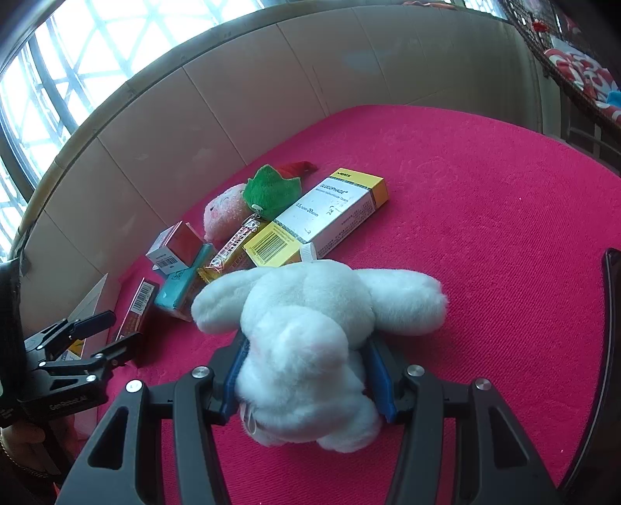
How far apart, point to point, are the white plush rabbit at pixel [311, 338] and the spot at pixel [277, 309]?
A: 23 millimetres B: 45 millimetres
A
Need the closer of the rough-napped magenta cloth counter at pixel [485, 194] and the spot at pixel [162, 259] to the camera.
A: the spot at pixel [162, 259] B: the rough-napped magenta cloth counter at pixel [485, 194]
B
Give me the range from the camera to the white plush rabbit at pixel [311, 338].
A: 66 millimetres B: 46 millimetres C: 95 millimetres D: 32 millimetres
A
Is it more than 100 millimetres from the camera to the spot at pixel [235, 262]?
A: No B: Yes
B
Next: depth of the spot at pixel [263, 207] minus depth of the spot at pixel [396, 280].
A: 63 millimetres B: 38 millimetres C: 103 millimetres D: 23 millimetres
C
Determine the distance from the spot at pixel [295, 310] to the rough-napped magenta cloth counter at pixel [485, 194].
A: 85 millimetres B: 168 millimetres
B
What's the as-the-crow-flies distance from the spot at pixel [162, 259] to the spot at pixel [178, 269]?
A: 19 millimetres B: 9 millimetres
A
Depth estimate for the spot at pixel [178, 269], please.
A: 203 millimetres B: 94 millimetres C: 44 millimetres
A
